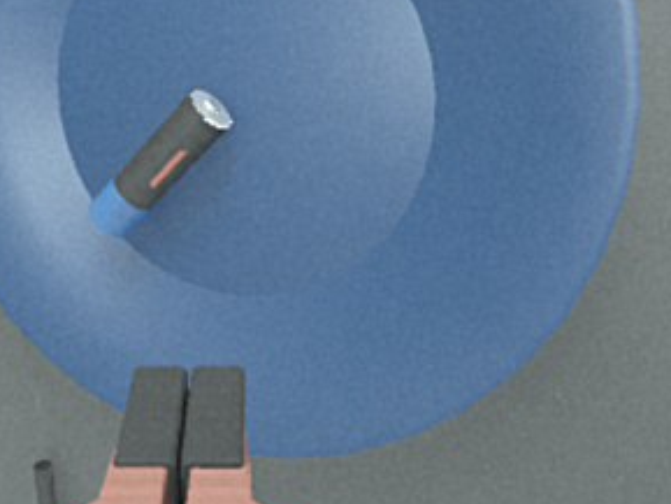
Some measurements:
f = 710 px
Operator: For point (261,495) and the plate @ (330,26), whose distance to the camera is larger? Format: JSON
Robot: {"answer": "point (261,495)"}
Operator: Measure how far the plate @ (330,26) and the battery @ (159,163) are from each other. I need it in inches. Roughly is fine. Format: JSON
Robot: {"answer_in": 2}
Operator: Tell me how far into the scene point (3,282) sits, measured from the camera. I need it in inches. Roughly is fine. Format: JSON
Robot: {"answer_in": 9}
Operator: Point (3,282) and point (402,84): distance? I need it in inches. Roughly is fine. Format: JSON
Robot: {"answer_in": 5}
